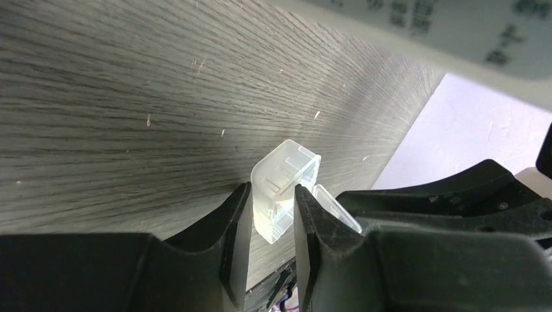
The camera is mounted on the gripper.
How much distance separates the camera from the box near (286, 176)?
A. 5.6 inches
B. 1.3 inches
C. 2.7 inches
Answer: A
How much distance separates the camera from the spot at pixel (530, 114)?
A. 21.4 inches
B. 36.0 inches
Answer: A
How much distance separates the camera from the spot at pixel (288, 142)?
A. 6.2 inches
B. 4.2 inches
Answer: A
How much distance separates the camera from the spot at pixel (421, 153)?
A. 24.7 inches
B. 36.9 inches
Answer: A
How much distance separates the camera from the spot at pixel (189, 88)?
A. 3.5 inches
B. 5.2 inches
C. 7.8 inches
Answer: A
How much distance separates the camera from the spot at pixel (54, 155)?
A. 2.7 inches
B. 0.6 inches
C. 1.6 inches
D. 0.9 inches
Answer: A
